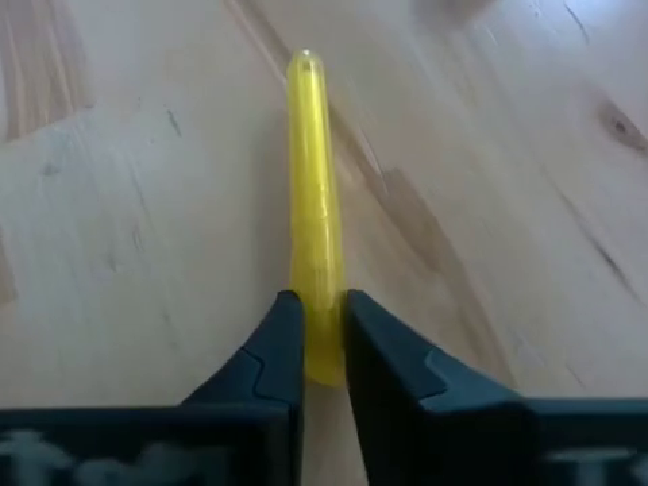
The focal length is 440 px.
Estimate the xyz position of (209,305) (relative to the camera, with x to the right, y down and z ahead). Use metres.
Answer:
(-0.029, 0.016, 0.109)

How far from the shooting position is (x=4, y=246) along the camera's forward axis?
0.367ft

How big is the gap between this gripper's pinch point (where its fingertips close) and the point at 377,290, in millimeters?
13

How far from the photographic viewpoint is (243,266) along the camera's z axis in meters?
0.112

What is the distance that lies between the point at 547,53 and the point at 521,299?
2.87 inches

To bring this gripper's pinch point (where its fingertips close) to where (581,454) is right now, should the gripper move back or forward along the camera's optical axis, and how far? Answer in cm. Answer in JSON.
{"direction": "back", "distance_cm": 7.2}

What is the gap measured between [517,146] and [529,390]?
0.063m

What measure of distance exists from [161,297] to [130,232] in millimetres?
20

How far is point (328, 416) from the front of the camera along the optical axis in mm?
102

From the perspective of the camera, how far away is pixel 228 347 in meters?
0.106

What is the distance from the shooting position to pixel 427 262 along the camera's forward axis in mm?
113

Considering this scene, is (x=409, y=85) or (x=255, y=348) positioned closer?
(x=255, y=348)

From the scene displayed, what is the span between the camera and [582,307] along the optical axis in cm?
11.1

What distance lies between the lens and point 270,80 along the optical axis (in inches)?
5.01

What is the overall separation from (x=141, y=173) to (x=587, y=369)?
123 mm

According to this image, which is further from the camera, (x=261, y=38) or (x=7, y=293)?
(x=261, y=38)

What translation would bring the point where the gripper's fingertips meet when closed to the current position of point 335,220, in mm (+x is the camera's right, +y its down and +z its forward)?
(1, -23, 1)

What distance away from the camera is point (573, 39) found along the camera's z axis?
13.2cm

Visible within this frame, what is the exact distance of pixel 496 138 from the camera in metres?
0.123

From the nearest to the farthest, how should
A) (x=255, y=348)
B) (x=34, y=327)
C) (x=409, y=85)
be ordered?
1. (x=255, y=348)
2. (x=34, y=327)
3. (x=409, y=85)

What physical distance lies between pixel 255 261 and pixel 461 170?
0.059 m

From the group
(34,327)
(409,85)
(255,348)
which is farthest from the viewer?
(409,85)

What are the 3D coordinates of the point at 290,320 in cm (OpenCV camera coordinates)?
(-0.7, 1.5, 8.6)

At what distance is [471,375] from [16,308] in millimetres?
109

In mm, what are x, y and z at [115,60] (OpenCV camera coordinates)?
(-64, -56, 129)

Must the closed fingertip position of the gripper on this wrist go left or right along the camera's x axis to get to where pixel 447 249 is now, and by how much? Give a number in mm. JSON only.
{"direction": "right", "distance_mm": 29}
